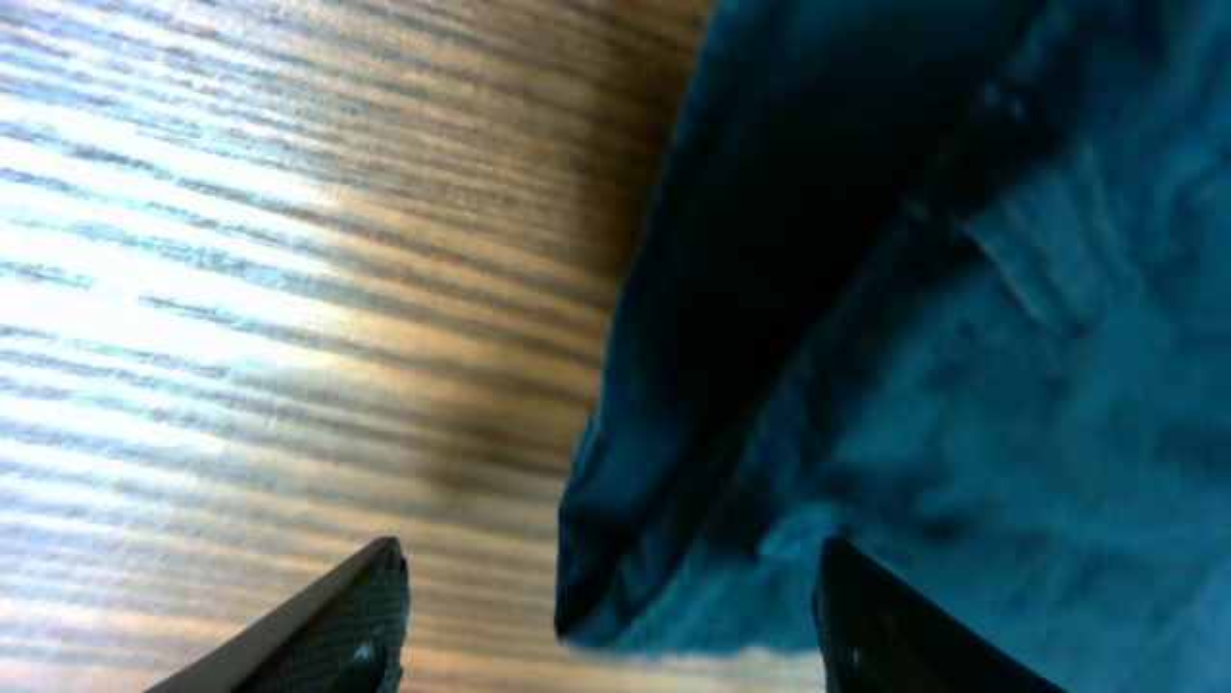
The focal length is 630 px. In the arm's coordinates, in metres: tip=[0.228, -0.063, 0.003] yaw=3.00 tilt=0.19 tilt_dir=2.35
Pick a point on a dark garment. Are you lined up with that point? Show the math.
Dark garment: pixel (804, 320)
Where the gripper would land: (597, 495)
Offset right in the image: about 0.032 m
Offset up in the image: about 0.032 m
Image right, in the arm's axes = (cos(yaw), sin(yaw)) = (cos(3.00), sin(3.00)) = (-0.990, 0.141)
Image up, in the arm's axes = (-sin(yaw), cos(yaw)) = (-0.141, -0.990)
Move = offset right * image right + offset up * image up = 0.032 * (-0.990, 0.141) + 0.032 * (-0.141, -0.990) = (-0.036, -0.027) m
New position = tip + move = (0.228, -0.063) + (-0.036, -0.027) = (0.192, -0.090) m
Length of the move = sqrt((-0.036)^2 + (-0.027)^2) = 0.045 m
Lined up (within 0.02 m)? 0.045 >= 0.02, so no
